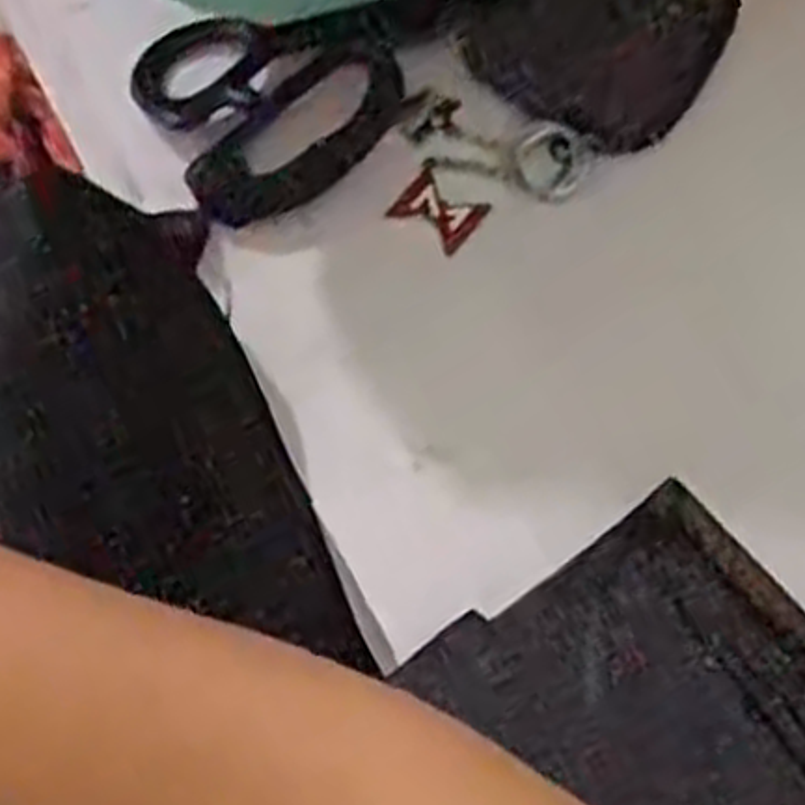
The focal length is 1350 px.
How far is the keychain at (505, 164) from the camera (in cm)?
49.8
